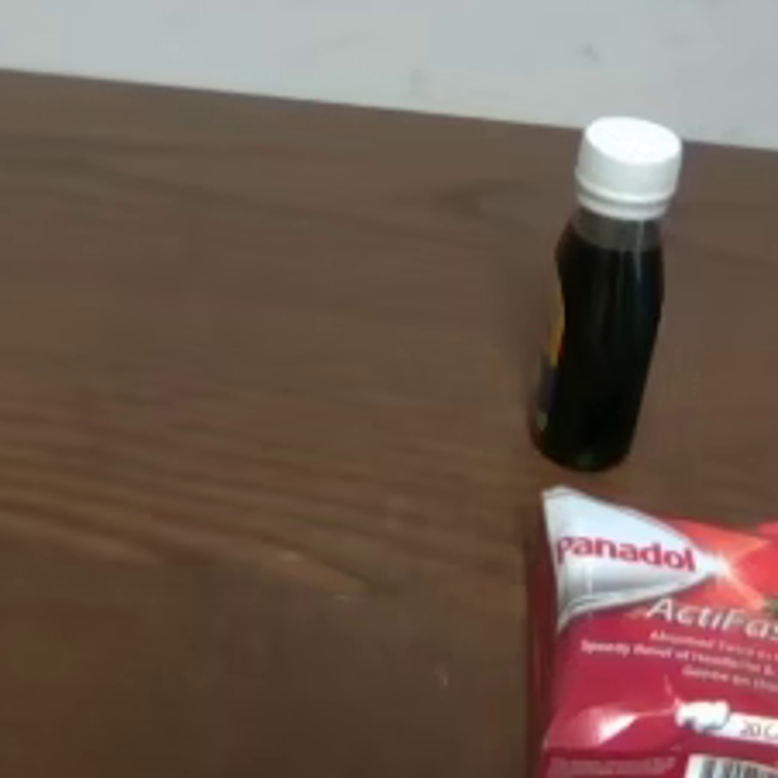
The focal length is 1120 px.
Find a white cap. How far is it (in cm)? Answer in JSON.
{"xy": [628, 153], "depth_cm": 31.8}
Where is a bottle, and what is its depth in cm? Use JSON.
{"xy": [597, 356], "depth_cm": 34.6}
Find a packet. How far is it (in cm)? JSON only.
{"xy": [690, 752], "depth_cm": 24.9}
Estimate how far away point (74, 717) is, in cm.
28.3
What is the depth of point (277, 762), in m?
0.275
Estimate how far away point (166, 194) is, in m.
0.520
